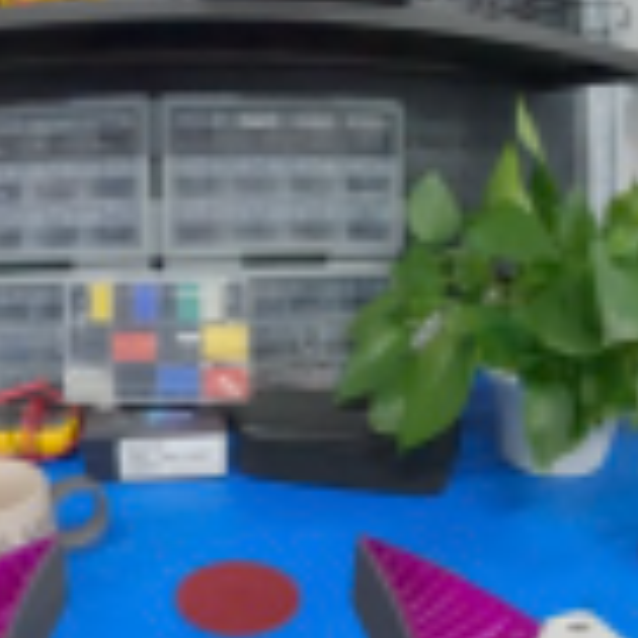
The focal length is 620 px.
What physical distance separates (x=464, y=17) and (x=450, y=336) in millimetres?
309

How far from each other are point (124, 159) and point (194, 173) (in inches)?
3.08

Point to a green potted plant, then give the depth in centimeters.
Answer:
(563,308), 42.8 centimeters

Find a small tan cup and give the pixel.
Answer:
(10, 499)

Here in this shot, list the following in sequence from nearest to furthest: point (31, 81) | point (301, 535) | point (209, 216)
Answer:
point (301, 535), point (209, 216), point (31, 81)

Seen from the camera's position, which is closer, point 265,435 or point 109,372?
point 265,435

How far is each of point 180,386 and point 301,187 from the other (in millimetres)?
253

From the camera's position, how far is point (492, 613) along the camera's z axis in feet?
0.38

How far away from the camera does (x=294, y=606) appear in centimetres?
40.0

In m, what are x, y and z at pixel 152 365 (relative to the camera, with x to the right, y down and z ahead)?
(-0.169, 0.048, 0.619)

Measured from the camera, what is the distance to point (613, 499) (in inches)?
21.47

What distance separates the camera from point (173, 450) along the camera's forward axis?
56.9 cm

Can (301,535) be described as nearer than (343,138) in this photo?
Yes

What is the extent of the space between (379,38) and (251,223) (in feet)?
0.81

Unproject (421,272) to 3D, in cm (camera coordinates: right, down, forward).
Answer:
(8.8, -3.8, 52.0)

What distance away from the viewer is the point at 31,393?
62.5 cm

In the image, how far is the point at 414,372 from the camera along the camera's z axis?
20.44 inches

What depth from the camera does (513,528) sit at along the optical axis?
0.51m

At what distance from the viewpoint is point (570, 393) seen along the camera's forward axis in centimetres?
45.3
